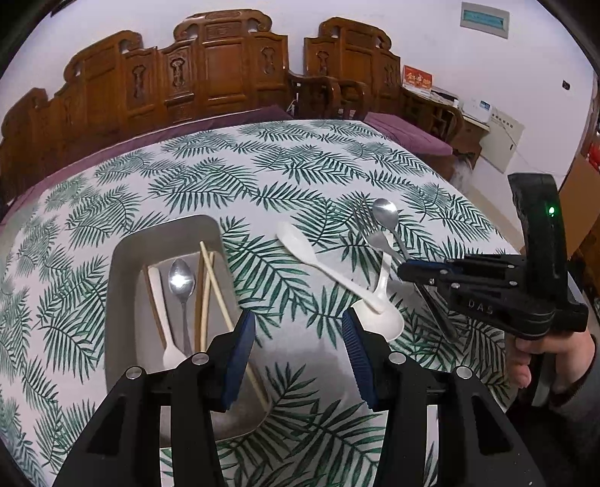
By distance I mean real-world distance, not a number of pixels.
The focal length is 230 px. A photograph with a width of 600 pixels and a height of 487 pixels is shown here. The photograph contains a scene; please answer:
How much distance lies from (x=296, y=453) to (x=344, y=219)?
28.9cm

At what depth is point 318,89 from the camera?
2.542 feet

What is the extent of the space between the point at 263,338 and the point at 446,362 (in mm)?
192

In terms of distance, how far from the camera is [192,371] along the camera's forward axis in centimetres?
6.7

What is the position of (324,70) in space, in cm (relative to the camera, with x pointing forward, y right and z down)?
(110.4, 14.5, -103.1)

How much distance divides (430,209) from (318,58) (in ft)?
4.07

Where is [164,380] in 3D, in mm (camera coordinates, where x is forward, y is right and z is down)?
(65, -51, 50)

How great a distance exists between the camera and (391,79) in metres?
1.21

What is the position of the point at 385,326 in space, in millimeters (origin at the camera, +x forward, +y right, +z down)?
(211, 85, 82)

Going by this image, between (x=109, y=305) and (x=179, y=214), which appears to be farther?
(x=179, y=214)

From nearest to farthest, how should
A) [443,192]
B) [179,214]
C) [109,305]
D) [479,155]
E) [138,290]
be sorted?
[109,305], [138,290], [179,214], [443,192], [479,155]

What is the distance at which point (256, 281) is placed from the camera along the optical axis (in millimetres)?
244

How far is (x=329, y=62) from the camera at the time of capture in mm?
1075

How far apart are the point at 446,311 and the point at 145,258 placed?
36.0cm

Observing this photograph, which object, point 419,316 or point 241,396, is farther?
point 419,316

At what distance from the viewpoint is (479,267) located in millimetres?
168

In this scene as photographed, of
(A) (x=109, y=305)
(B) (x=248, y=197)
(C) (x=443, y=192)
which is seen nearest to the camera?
(A) (x=109, y=305)

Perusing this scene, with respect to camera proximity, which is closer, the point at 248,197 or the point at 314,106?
the point at 248,197

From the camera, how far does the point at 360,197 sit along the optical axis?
0.37 metres

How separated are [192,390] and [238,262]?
0.21 metres

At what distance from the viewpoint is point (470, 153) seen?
131.5 centimetres

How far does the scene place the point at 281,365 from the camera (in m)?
0.18
